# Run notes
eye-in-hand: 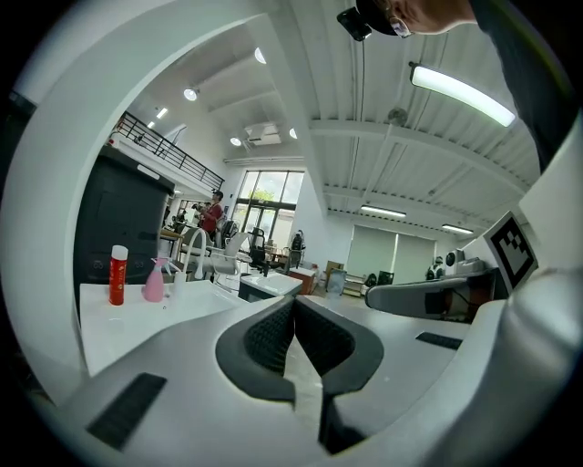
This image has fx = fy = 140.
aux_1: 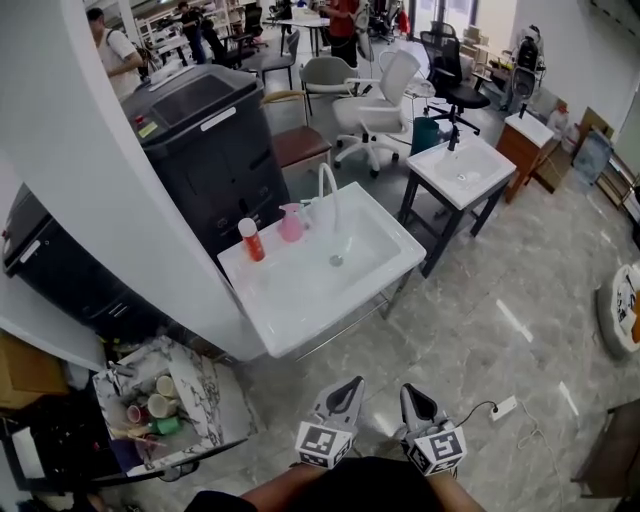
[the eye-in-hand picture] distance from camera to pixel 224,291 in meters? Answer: 0.8 m
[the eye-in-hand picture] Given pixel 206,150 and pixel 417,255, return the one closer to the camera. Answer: pixel 417,255
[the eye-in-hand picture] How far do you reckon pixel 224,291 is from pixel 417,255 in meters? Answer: 6.2 m
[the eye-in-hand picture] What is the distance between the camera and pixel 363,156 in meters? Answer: 2.0 m
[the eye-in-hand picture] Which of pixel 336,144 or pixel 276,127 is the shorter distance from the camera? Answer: pixel 336,144
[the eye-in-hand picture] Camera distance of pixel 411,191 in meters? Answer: 2.5 m
